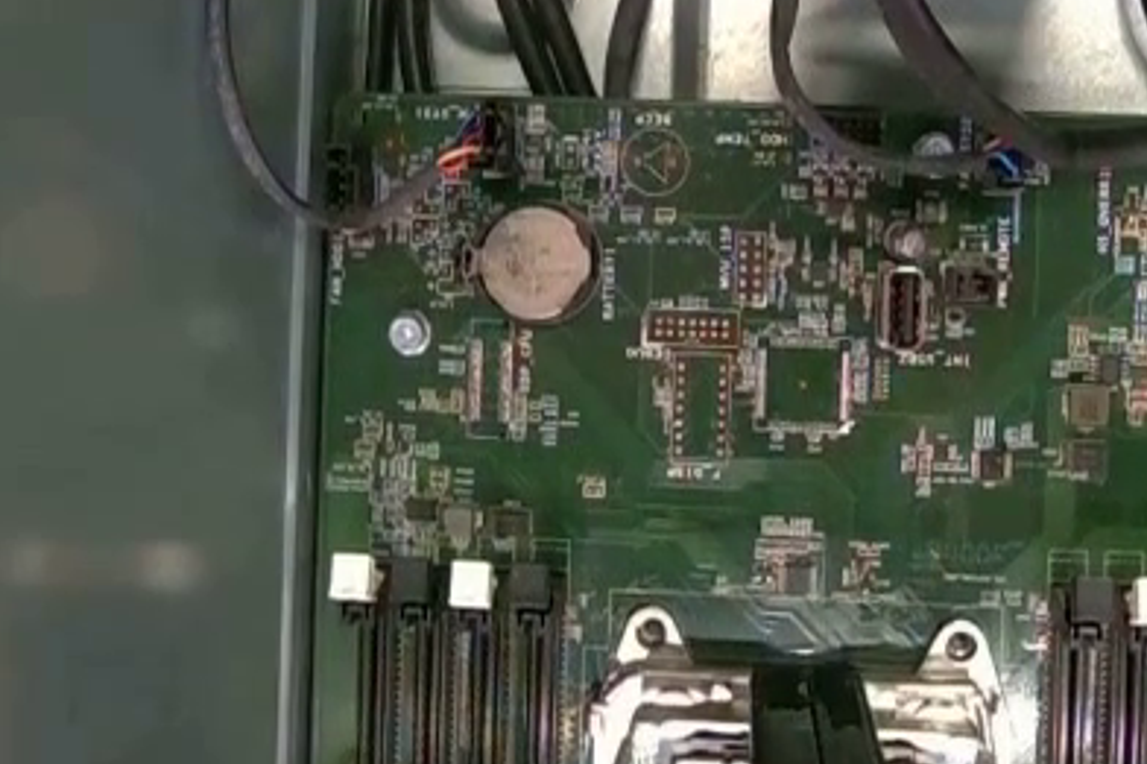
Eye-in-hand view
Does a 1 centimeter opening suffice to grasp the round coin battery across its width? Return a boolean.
false
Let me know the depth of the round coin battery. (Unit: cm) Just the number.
20.5
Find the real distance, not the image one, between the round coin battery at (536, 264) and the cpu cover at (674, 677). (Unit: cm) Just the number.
7.5
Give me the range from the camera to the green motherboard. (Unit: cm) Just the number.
20.9
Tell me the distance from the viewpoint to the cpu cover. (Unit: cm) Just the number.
19.9
